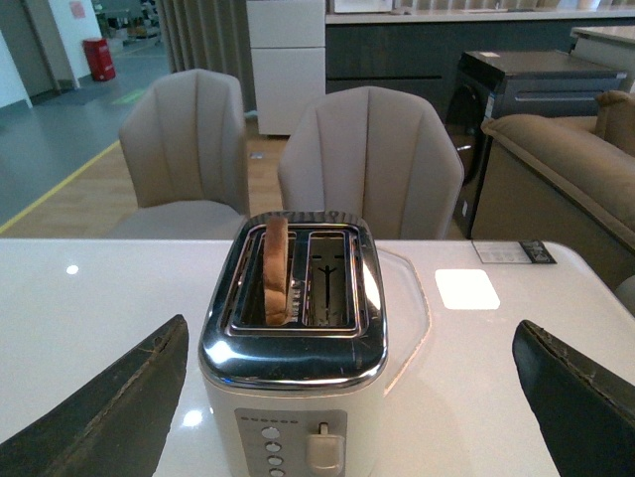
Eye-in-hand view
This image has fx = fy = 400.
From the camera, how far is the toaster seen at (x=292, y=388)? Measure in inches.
10.7
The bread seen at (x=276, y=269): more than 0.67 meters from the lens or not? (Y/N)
N.
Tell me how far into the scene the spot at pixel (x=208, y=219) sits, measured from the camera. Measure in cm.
137.9
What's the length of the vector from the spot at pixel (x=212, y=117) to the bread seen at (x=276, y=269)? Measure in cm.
112.8
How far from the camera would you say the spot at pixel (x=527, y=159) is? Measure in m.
1.447
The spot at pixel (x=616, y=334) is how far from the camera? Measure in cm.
56.3
